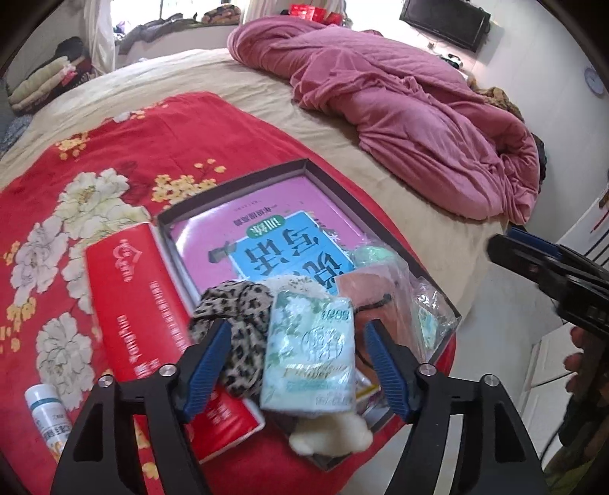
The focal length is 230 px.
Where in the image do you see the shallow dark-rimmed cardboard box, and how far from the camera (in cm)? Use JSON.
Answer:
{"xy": [236, 182], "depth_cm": 27.8}

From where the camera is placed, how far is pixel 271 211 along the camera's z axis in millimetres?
291

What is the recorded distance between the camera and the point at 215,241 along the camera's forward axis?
0.25m

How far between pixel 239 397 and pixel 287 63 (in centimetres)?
86.2

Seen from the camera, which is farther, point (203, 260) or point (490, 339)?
point (490, 339)

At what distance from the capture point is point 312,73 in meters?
0.46

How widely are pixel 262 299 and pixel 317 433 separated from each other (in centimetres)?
11.0

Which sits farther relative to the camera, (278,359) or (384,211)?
(384,211)

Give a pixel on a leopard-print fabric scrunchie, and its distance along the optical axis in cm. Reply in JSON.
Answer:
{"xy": [236, 308], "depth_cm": 14.9}

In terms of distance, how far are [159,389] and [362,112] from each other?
0.52 m

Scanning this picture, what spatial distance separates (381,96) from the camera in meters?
0.36

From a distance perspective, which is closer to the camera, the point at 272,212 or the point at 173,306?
the point at 173,306

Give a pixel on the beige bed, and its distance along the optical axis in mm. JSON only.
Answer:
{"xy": [342, 125], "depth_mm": 494}

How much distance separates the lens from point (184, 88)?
0.52 metres

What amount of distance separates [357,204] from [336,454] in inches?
10.86

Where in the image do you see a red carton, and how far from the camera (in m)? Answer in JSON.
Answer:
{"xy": [133, 304], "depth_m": 0.124}

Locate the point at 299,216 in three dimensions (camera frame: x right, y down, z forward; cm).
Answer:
(-0.1, -5.6, 29.6)

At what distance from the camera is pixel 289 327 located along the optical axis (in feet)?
0.45

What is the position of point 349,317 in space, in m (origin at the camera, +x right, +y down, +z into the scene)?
(0.032, 0.036, 0.146)

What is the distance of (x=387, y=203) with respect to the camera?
356 mm

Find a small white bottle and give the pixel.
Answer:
[45,407]

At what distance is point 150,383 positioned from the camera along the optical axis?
0.06 meters

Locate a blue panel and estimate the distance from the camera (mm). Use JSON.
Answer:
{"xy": [266, 243], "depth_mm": 266}
